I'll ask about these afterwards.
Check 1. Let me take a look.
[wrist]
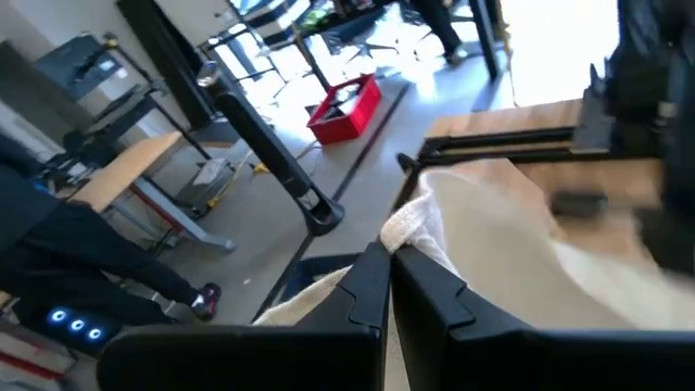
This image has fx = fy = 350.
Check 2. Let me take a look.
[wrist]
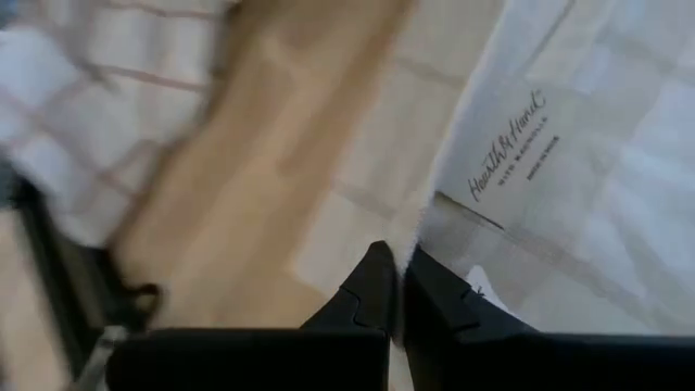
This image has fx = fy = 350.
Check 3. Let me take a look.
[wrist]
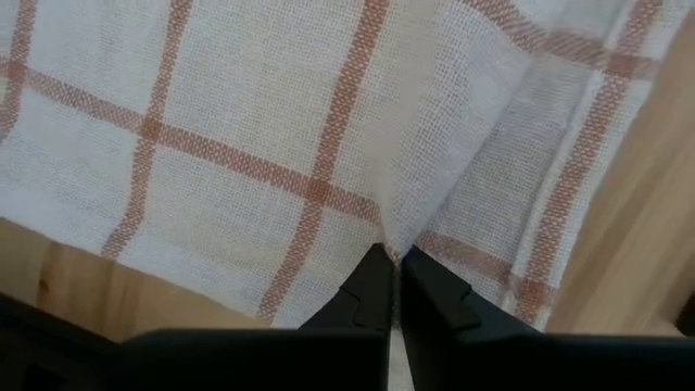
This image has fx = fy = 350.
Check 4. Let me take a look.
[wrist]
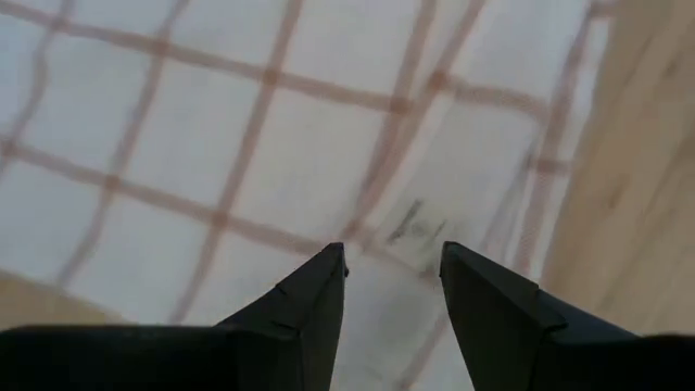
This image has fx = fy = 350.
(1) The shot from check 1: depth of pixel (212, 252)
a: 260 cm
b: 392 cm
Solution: a
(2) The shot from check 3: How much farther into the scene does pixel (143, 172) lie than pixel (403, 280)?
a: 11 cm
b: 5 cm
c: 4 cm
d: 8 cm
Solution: c
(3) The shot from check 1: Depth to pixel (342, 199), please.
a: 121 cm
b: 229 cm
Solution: b
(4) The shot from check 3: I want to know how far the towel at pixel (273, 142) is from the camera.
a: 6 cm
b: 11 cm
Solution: b
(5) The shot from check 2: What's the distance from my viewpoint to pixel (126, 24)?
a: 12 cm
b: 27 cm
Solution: b
